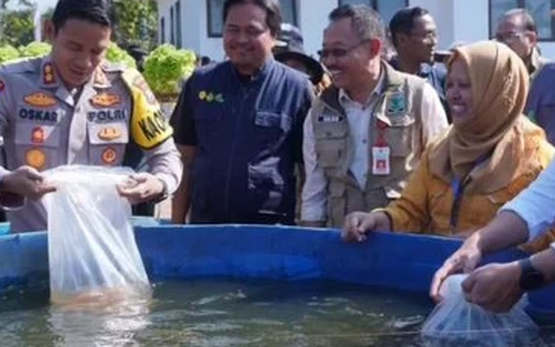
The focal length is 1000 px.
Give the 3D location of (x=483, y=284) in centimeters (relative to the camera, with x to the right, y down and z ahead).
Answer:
(53, 29, 254)

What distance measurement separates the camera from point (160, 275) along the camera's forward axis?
394cm

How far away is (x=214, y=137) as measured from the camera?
13.8 ft

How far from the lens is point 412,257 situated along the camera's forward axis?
3.52 m

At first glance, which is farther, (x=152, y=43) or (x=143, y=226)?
(x=152, y=43)

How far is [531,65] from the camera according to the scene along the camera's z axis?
619 cm

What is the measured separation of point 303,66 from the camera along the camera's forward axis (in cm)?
593

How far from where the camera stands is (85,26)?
3.51 m

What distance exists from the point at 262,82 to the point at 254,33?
0.21 meters

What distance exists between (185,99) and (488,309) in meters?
2.06

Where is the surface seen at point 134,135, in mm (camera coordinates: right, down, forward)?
(-538, -142, 3815)

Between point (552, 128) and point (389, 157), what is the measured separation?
58.4 inches

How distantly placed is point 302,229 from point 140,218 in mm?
825

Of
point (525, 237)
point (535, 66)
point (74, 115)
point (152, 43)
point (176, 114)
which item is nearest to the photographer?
point (525, 237)

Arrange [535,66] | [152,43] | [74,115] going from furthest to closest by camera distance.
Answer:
1. [152,43]
2. [535,66]
3. [74,115]

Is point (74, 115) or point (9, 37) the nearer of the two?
point (74, 115)

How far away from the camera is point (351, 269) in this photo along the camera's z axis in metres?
3.72

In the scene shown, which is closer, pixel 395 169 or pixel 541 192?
pixel 541 192

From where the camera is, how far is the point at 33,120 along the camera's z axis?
367cm

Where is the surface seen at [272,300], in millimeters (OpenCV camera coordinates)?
(-16, 444, 3495)

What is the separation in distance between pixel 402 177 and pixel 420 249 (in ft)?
1.82

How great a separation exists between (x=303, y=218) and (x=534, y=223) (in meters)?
1.44

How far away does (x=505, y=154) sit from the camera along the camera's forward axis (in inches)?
133
